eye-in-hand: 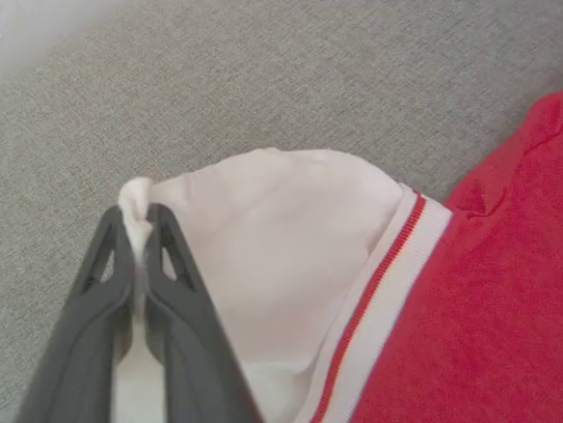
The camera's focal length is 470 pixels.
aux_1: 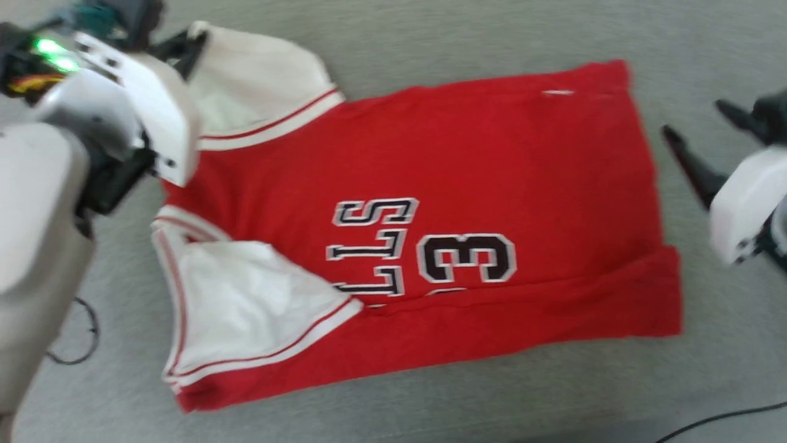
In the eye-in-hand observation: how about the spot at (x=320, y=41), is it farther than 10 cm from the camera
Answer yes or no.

yes

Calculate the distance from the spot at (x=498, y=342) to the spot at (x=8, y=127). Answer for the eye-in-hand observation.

24.1 cm

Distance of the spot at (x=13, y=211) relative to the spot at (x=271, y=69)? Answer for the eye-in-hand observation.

14.8 cm

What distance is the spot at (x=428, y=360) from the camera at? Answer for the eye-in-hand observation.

18.5 cm

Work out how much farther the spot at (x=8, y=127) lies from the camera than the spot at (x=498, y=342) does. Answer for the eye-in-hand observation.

3.7 cm

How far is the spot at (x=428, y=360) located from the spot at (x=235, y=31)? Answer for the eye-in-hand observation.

18.5 cm

